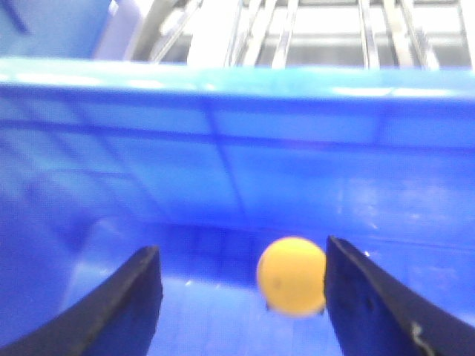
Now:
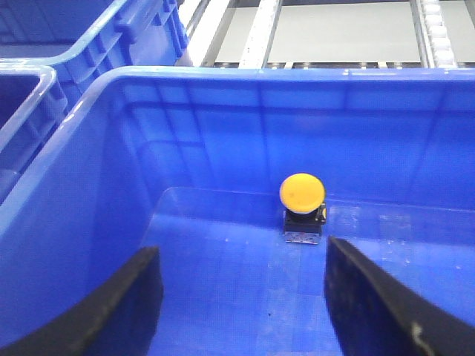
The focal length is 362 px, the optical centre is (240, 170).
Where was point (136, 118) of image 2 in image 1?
[5, 143]
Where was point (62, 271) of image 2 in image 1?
out of view
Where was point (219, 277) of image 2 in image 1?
out of view
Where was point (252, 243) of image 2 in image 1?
[221, 315]
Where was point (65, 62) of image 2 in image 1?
out of view
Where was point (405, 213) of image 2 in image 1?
[451, 263]
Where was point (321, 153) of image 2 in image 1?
[326, 194]
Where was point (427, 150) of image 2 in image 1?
out of view
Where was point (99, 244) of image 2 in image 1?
out of view
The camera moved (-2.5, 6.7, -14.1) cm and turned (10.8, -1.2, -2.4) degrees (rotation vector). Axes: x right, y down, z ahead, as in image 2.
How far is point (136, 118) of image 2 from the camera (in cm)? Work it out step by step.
Same point in image 1: (5, 143)
Lens distortion: small
Corrected for the turn = (5, 143) rotated by (-10.8, 1.2, 2.4) degrees = (15, 202)
Disparity in x = 15 - 136 = -121 px
Pixels from centre = 15 - 240 = -225 px
Depth = (focal length × move right - pixels from centre × move ahead) / disparity = (362 × (-2.5) - (-225) × (-14.1)) / (-121) = (-905 - 3172.5) / (-121) = -4077.5 / (-121) = 33.7 cm
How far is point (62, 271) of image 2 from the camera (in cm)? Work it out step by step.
Same point in image 1: out of view, so can't triangulate
Depth by eye ≈ 26.9 cm
